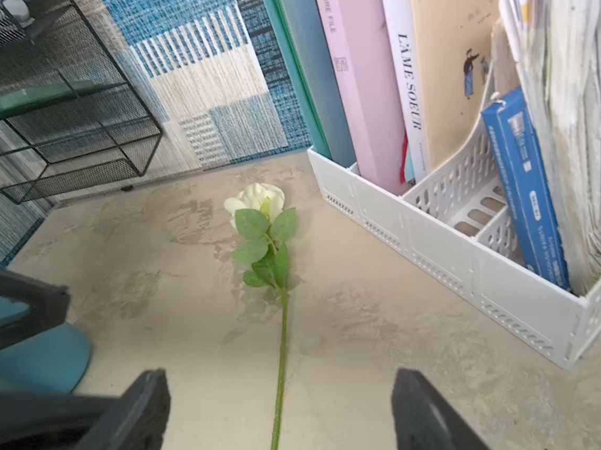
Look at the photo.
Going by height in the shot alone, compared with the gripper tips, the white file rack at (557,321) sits higher.
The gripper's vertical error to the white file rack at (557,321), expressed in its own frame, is 11.3 cm down.
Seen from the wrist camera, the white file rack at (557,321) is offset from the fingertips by 20.7 cm to the right.
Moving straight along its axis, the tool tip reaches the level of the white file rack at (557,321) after 13.7 cm.
